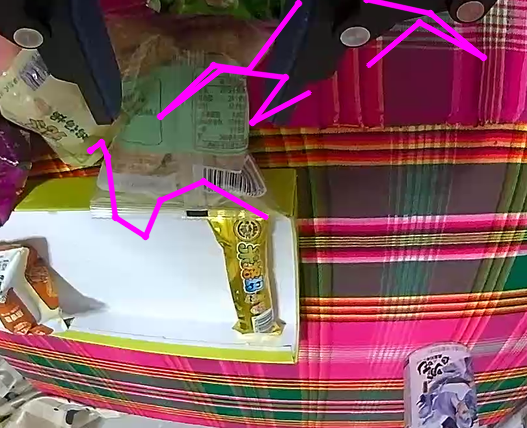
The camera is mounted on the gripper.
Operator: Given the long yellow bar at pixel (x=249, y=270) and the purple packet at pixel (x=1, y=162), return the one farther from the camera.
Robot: The long yellow bar.
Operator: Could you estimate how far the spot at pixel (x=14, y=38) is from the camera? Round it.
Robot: I'd estimate 7 centimetres.
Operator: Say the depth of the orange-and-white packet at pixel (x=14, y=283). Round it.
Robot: 24 centimetres, roughly.
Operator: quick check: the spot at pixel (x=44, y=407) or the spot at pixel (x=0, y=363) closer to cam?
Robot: The spot at pixel (x=44, y=407) is closer to the camera.
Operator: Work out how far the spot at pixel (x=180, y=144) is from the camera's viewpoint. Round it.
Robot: About 14 centimetres.
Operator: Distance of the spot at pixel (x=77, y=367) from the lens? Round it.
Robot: Roughly 45 centimetres.
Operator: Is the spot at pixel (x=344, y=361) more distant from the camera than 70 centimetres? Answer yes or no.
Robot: No.
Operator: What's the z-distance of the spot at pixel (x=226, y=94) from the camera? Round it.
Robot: Depth: 13 centimetres.
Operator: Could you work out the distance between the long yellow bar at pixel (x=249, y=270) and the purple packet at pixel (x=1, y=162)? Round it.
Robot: ~15 centimetres
